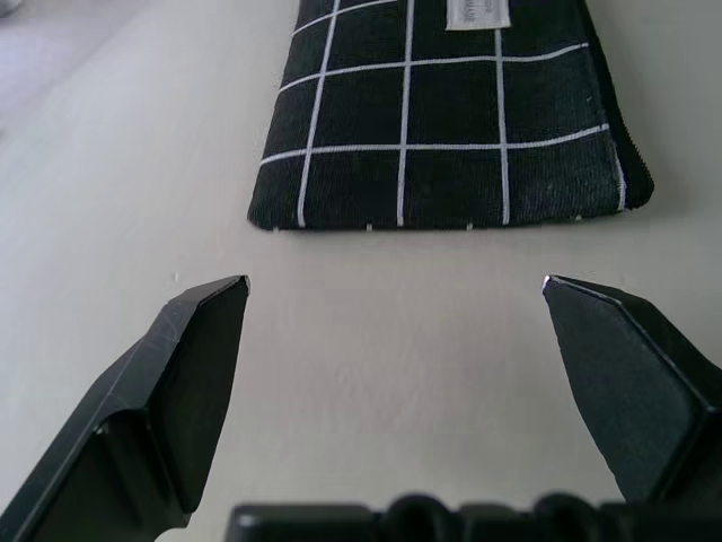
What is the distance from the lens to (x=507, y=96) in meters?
0.159

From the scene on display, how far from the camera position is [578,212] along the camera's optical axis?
0.139m

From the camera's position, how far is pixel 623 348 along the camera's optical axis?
0.072m

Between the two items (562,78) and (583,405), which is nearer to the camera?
(583,405)

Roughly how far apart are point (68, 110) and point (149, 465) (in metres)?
0.269

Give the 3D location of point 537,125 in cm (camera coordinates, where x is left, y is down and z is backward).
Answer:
(-6.3, -5.2, -15.2)

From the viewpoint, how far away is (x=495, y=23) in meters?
0.173

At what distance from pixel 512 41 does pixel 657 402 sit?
15.2 centimetres

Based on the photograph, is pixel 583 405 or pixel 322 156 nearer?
pixel 583 405

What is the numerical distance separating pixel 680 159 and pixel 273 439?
16.3cm

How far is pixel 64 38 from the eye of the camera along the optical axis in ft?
0.980

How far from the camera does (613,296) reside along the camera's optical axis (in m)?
0.079

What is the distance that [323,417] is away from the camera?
0.451 feet

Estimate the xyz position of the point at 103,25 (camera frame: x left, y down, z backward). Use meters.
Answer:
(0.169, -0.167, -0.294)

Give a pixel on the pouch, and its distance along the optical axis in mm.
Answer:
(451, 125), 159 mm

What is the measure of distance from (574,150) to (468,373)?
81 millimetres

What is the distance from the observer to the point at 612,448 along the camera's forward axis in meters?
0.075
